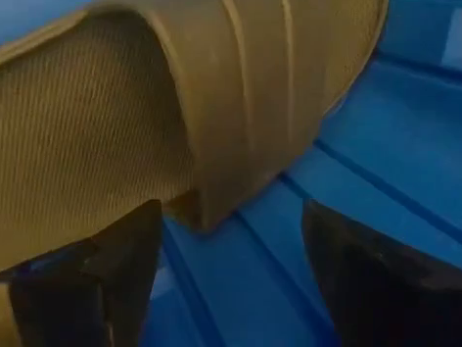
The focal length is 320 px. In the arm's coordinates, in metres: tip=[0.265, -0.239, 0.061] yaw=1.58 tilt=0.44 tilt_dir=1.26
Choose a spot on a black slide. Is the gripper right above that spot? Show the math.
Black slide: pixel (84, 122)
Where the gripper would land: (204, 194)
Error right in the image ≈ -0.039 m
Error up in the image ≈ 0.027 m
Image right, in the arm's axes = (cos(yaw), sin(yaw)) = (cos(1.58), sin(1.58)) = (-0.009, 1.000)
Image up, in the arm's axes = (-sin(yaw), cos(yaw)) = (-1.000, -0.009)
Move = error right * image right + error up * image up = -0.039 * (-0.009, 1.000) + 0.027 * (-1.000, -0.009) = (-0.027, -0.039) m
Target = tip + move = (0.265, -0.239) + (-0.027, -0.039) = (0.238, -0.278) m
Distance to move = sqrt((-0.027)^2 + (-0.039)^2) = 0.047 m
Lined up (within 0.02 m)? 0.047 >= 0.02, so no
